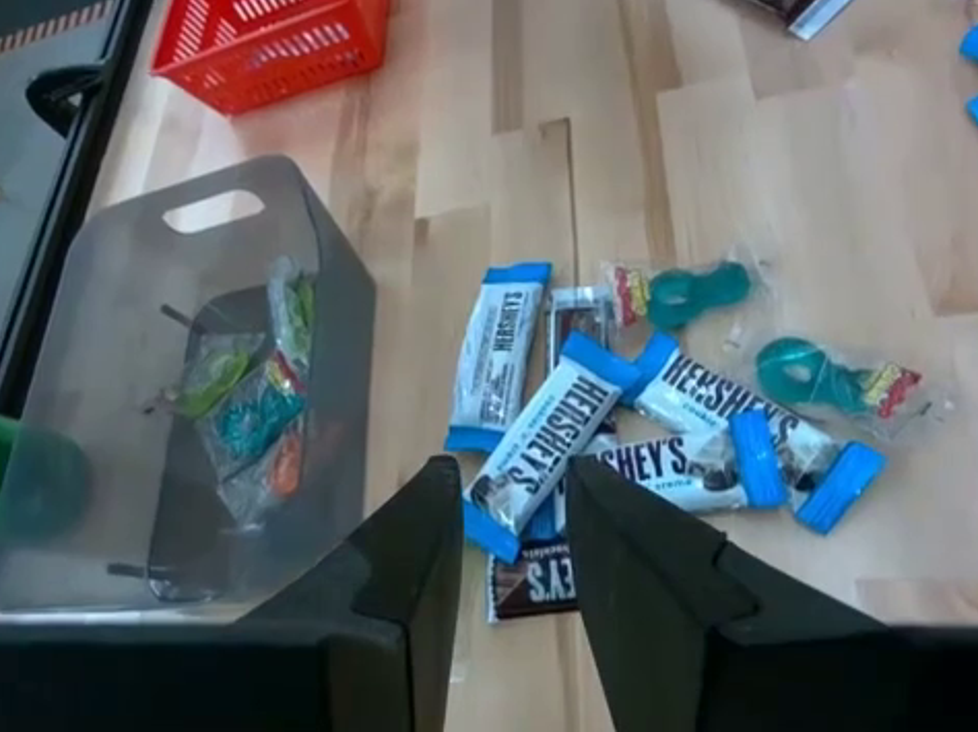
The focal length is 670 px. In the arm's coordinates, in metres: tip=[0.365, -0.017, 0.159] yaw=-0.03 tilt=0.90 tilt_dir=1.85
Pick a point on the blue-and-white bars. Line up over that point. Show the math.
Blue-and-white bars: at (556, 411)
Spot straight below the gripper: (644, 617)
Gap right in the image ≈ -0.021 m
Gap up in the image ≈ 0.076 m
Image right, in the arm's axes = (cos(yaw), sin(yaw)) = (cos(-0.03), sin(-0.03)) = (1.000, -0.030)
Image up, in the arm's axes = (-sin(yaw), cos(yaw)) = (0.030, 1.000)
Move = gap right · image right + gap up · image up = -0.021 · (1.000, -0.030) + 0.076 · (0.030, 1.000) = (-0.019, 0.077) m
Goal = tip + move = (0.365, -0.017) + (-0.019, 0.077) = (0.346, 0.060) m
Length of the move = √((-0.019)² + 0.077²) = 0.079 m
Lined up before the move (within 0.02 m)? 0.079 ≥ 0.02, so no
